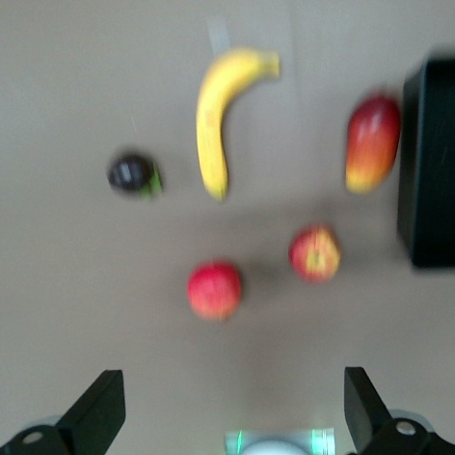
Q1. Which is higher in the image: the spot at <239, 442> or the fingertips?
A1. The fingertips

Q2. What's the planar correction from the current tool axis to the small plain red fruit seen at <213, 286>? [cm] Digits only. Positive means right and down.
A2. (-5.4, 3.8)

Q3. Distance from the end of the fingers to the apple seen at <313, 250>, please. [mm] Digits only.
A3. 336

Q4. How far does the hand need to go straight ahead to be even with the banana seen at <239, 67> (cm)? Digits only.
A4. 31.4

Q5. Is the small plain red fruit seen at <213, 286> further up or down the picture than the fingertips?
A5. Up

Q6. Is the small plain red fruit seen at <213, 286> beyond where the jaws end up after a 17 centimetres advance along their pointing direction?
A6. Yes

